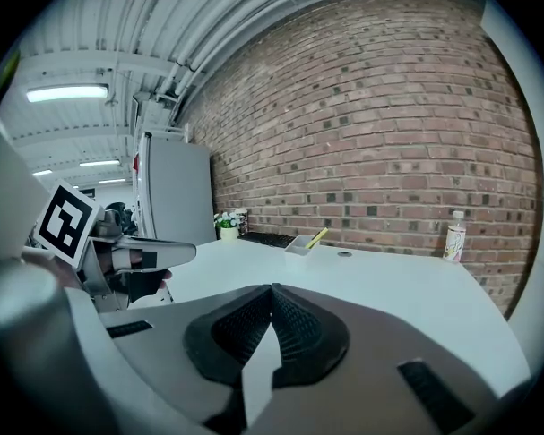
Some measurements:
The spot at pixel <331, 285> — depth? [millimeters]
331 mm

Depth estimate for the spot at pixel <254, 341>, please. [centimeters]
7.8 cm

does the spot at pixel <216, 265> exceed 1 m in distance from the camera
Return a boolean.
False

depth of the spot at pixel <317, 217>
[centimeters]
63.9 cm

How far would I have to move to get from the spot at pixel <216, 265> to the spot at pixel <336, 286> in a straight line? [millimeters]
428 mm

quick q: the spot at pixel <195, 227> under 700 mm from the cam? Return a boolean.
False

